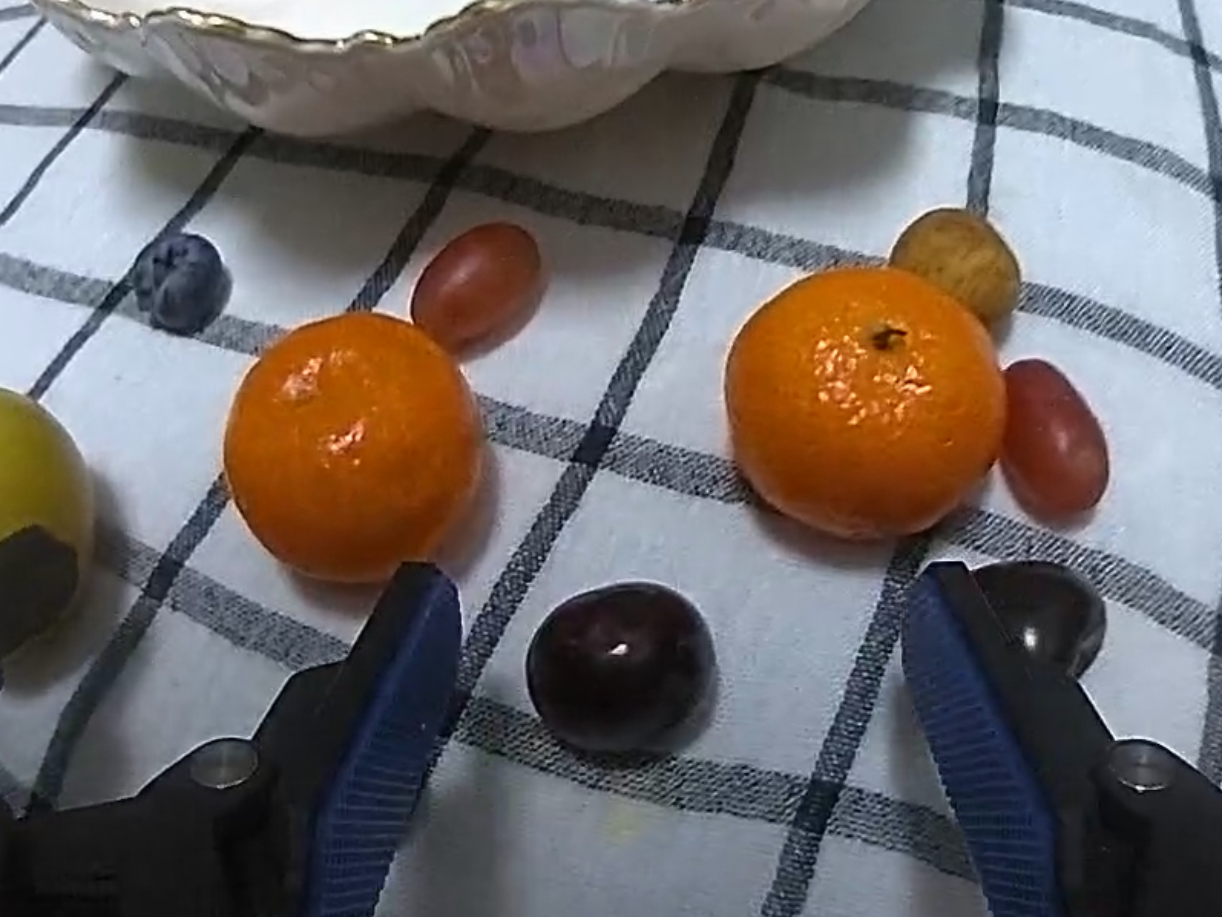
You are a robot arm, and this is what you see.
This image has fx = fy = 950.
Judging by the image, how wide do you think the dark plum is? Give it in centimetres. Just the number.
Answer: 2.8
